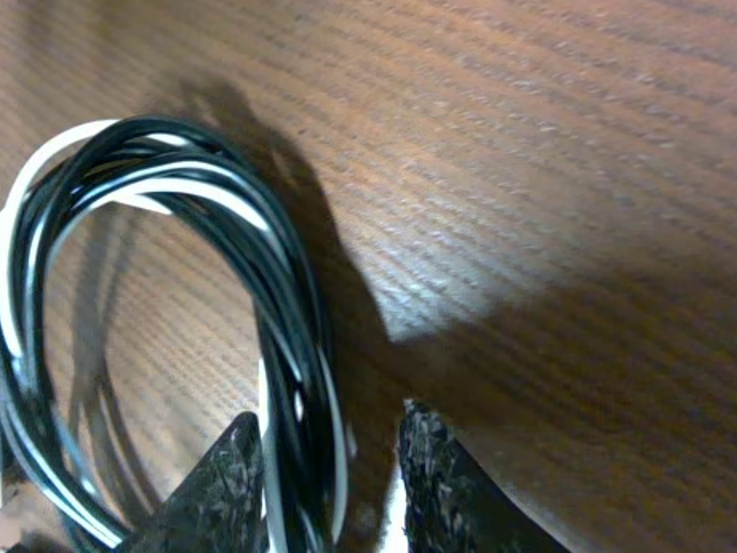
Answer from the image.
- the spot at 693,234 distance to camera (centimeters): 8.7
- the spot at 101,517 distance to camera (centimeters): 10.6
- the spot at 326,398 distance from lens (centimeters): 9.9
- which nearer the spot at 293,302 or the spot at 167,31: spot at 293,302
